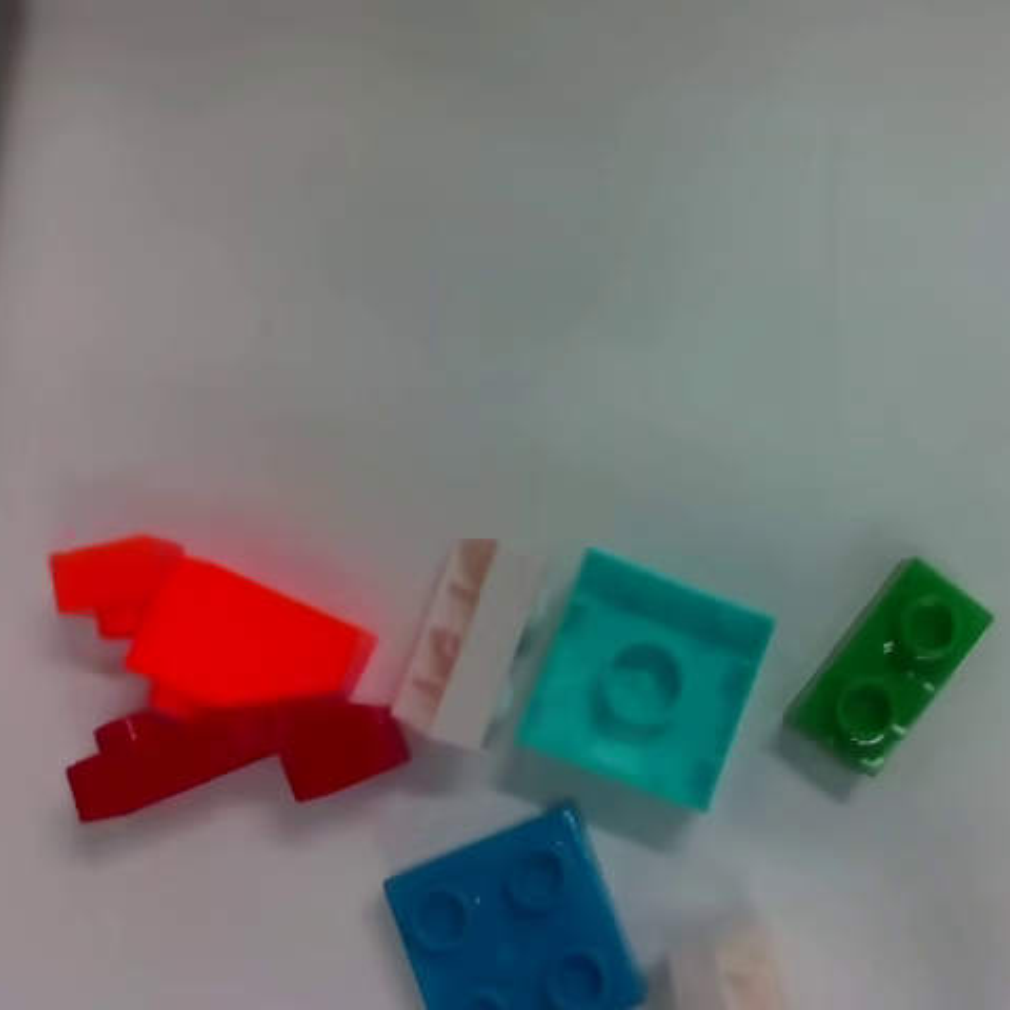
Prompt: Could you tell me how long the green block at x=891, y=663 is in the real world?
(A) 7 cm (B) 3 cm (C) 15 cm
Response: (B) 3 cm

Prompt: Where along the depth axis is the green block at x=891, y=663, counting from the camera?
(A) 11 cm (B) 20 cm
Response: (B) 20 cm

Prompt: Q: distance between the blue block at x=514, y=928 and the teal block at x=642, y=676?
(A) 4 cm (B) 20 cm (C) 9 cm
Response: (A) 4 cm

